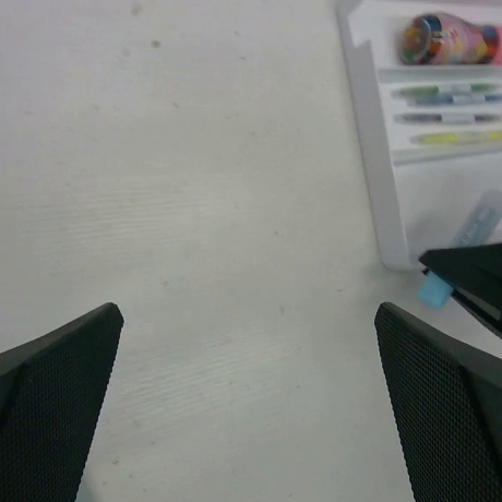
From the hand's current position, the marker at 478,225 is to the right.
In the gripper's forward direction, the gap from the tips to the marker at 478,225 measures 23.3 cm.
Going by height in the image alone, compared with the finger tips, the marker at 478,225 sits higher.
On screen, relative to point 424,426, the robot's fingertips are higher.
